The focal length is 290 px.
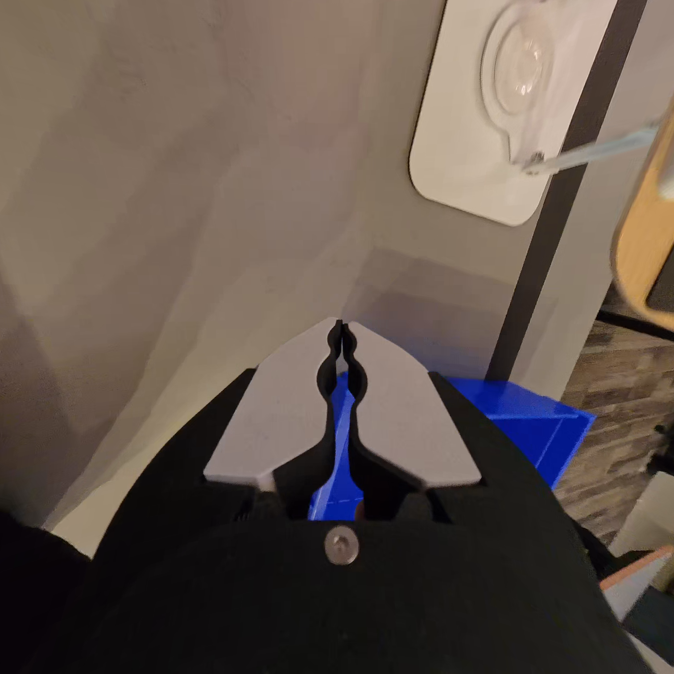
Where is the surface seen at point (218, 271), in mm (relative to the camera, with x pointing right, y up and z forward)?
(-93, 51, 231)

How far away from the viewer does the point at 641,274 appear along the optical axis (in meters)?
0.151

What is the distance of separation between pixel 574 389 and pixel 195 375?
2.581 meters

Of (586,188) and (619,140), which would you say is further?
(586,188)

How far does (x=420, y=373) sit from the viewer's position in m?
0.095

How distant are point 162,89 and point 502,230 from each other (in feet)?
1.039

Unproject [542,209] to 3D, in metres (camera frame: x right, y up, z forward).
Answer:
(0.228, 0.140, 0.323)

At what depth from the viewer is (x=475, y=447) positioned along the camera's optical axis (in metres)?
0.071

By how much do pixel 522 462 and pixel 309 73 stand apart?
0.263 metres

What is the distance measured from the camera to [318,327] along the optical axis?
119mm

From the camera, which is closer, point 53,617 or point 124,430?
point 53,617

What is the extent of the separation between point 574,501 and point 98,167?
401.3 centimetres

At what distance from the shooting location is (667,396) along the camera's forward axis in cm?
267.1

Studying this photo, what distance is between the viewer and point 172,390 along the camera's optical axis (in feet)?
0.824

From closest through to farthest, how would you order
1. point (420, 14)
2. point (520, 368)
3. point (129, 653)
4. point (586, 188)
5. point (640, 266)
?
point (129, 653)
point (640, 266)
point (420, 14)
point (586, 188)
point (520, 368)

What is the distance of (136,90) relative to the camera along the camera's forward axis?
0.180 metres

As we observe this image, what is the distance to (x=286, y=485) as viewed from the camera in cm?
6.7

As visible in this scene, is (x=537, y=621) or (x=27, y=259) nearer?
(x=537, y=621)

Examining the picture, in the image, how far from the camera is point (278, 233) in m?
0.237

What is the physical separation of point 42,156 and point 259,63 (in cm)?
14.4

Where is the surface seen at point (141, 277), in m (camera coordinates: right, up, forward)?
(-0.142, 0.043, 0.215)

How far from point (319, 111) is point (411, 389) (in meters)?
0.226

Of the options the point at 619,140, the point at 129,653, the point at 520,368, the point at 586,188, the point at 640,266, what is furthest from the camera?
the point at 520,368
